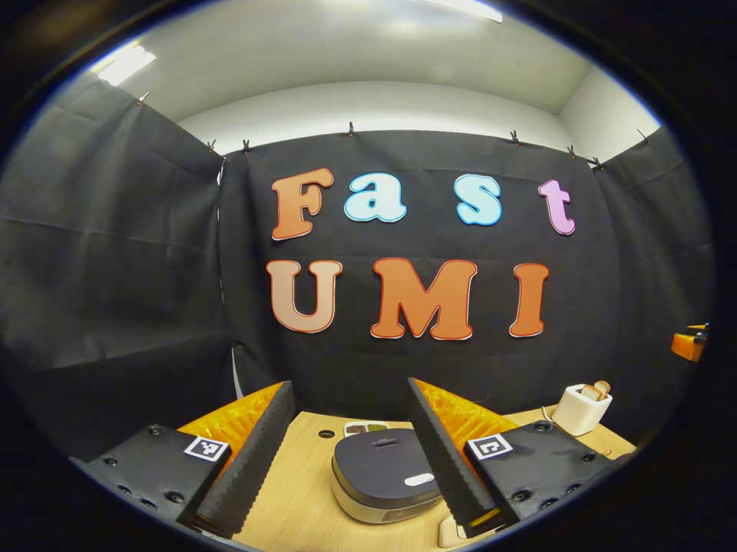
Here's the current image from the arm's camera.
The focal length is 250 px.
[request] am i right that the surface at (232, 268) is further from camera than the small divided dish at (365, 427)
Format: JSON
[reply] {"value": true}
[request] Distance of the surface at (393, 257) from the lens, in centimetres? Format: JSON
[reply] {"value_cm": 86.9}
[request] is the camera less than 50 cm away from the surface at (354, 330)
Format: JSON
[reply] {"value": false}
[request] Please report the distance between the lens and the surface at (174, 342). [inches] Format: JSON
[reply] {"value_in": 23.8}
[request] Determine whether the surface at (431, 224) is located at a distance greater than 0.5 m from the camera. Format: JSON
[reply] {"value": true}
